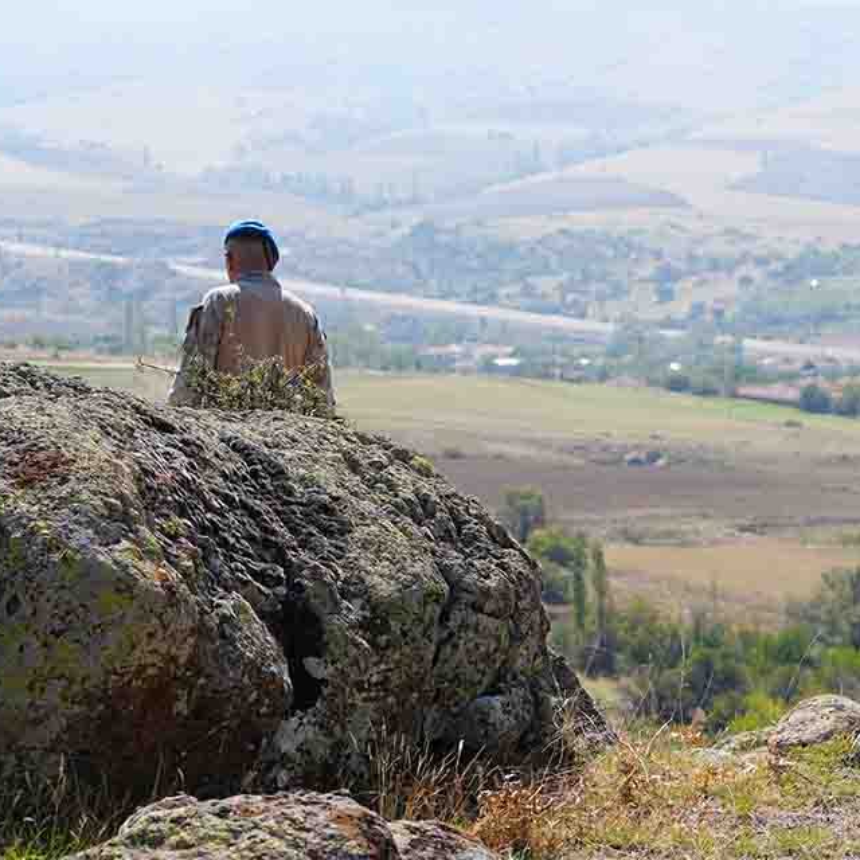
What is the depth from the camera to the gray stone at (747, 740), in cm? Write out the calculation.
Edge pixels: (717, 744), (770, 738)
Physical size across the line of sight ≈ 25.8 cm
Size in pixels = sqrt((770 - 717)^2 + (744 - 738)^2) = 53 px
Focal length ≈ 2070 px
Depth = focal length * physical size / size in pixels = 2070 * 25.8 / 53 = 1007.7 cm
